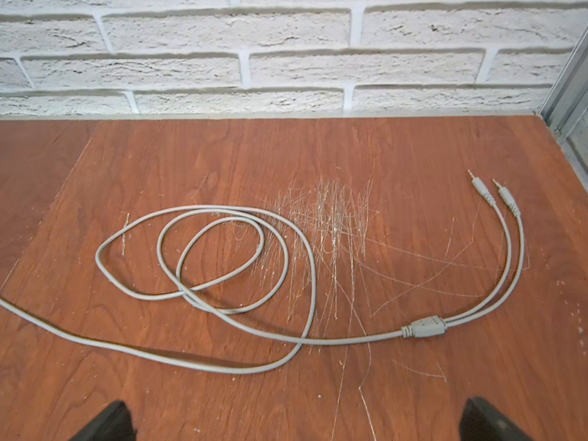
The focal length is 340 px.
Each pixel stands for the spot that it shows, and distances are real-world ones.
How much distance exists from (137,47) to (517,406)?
53.2 centimetres

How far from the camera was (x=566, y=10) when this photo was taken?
38.2 cm

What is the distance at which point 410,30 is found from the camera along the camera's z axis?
16.00 inches

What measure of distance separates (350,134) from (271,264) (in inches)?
7.87

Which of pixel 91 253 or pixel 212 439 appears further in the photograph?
pixel 91 253

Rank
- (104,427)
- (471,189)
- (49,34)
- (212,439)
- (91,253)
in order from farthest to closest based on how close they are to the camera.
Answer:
1. (49,34)
2. (471,189)
3. (91,253)
4. (212,439)
5. (104,427)

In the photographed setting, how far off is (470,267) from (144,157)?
1.264 ft

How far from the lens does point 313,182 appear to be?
38.2cm

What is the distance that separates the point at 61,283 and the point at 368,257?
0.961 feet

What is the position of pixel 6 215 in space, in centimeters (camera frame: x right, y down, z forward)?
(-31.9, -0.5, 37.5)

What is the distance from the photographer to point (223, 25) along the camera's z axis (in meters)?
0.413

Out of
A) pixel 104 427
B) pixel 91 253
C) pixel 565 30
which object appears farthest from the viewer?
pixel 565 30

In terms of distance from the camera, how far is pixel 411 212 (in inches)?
13.82

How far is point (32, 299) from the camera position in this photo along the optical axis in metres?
0.312

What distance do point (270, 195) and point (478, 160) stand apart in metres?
0.245

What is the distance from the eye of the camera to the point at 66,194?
0.390m

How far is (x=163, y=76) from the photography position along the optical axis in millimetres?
463

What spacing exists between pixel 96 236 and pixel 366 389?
0.298 meters

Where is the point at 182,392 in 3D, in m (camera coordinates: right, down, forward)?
(-0.087, 0.125, 0.259)

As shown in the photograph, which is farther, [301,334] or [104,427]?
[301,334]

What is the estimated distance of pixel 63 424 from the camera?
0.250 metres

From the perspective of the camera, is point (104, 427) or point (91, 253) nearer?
point (104, 427)

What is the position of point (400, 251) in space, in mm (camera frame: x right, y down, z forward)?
(102, 28, 324)
